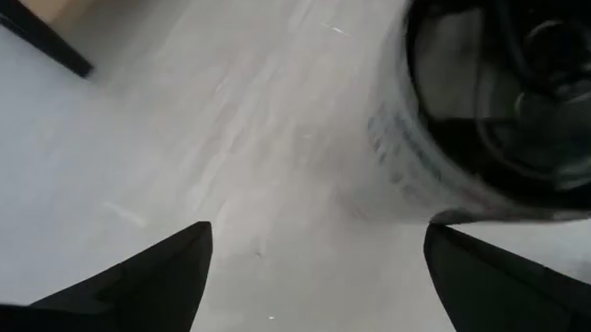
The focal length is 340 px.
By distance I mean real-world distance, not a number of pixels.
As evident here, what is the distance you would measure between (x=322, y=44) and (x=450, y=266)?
18.1 centimetres

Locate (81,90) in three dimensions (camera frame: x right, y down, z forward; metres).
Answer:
(-0.140, -0.049, 0.220)

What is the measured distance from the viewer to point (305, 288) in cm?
19.8

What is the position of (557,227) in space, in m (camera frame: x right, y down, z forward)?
(0.162, 0.038, 0.212)

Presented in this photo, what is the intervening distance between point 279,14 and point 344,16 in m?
0.045

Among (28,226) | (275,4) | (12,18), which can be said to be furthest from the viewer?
(275,4)

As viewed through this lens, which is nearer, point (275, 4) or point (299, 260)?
point (299, 260)

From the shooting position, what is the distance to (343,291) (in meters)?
0.198

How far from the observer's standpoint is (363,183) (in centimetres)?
21.4

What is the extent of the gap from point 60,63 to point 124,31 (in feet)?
0.157

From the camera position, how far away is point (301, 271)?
200 millimetres

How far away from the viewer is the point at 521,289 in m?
0.069

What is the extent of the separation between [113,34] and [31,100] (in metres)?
0.069

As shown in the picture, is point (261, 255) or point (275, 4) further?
point (275, 4)

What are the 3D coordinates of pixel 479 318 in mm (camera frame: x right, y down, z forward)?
(44, 37, 82)

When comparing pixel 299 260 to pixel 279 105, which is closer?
pixel 299 260

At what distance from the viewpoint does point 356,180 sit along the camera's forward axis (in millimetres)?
214

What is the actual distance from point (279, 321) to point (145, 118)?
0.492ft

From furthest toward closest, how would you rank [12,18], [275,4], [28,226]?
1. [275,4]
2. [28,226]
3. [12,18]

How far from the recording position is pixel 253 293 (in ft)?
0.642

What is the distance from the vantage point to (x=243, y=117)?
22.0 cm

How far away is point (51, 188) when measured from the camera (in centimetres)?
20.4

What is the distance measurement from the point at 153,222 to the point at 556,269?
0.245 metres
